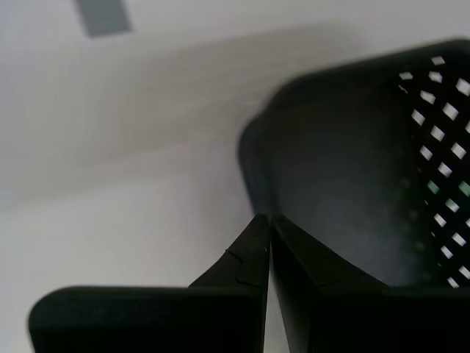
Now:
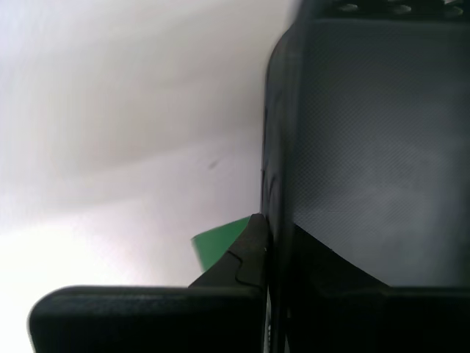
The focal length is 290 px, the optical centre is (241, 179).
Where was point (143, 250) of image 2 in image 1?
hidden
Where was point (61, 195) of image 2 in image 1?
[178, 203]
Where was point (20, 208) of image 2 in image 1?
[147, 212]
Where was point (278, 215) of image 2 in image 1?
on the gripper
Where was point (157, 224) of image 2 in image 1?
hidden
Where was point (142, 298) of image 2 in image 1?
on the gripper
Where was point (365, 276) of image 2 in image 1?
on the gripper
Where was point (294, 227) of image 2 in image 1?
on the gripper
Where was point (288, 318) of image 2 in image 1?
on the gripper
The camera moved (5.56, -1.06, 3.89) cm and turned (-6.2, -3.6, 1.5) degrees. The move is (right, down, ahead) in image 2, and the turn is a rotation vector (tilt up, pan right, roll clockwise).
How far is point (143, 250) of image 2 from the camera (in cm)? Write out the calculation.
In image 1: hidden, so can't triangulate
Depth by eye ≈ 13.9 cm
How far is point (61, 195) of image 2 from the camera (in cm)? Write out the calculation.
In image 1: (178, 203)
Lens distortion: small
Corrected for the turn = (178, 203) rotated by (6.2, 3.6, -1.5) degrees = (197, 173)
Disparity in x = 197 − 61 = 136 px
Pixels from centre = 197 − 241 = -44 px
Depth = (focal length × move right − pixels from centre × move ahead) ÷ disparity = (290 × 5.56 − (-44) × 3.89) ÷ 136 = (1612.4 − (-171.16)) ÷ 136 = 1783.56 ÷ 136 = 13.1 cm
